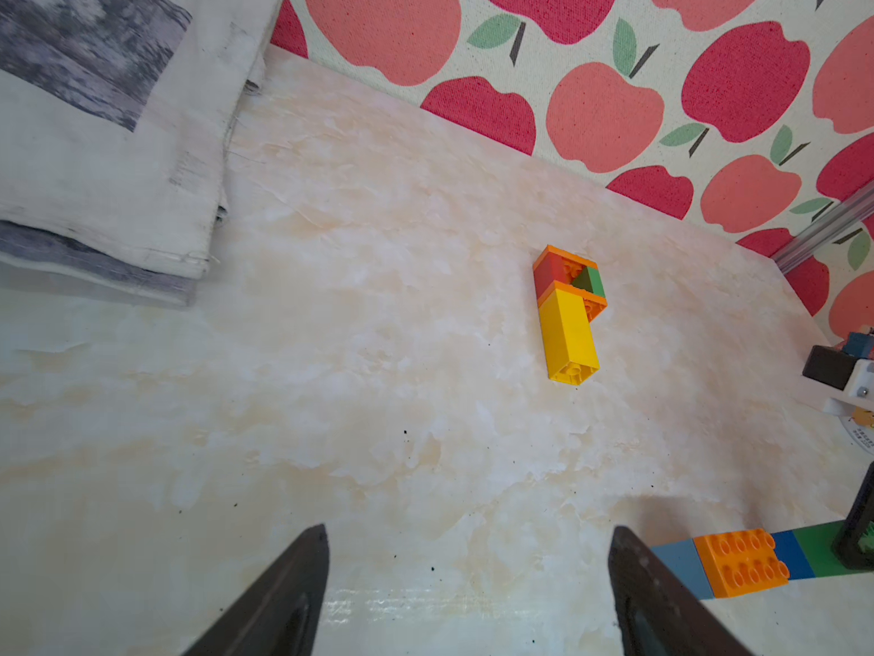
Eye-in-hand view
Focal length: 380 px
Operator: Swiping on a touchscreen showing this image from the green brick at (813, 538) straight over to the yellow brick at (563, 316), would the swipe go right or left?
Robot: Left.
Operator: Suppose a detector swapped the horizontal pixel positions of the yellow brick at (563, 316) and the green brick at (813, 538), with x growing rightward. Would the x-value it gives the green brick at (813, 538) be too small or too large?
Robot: Too small.
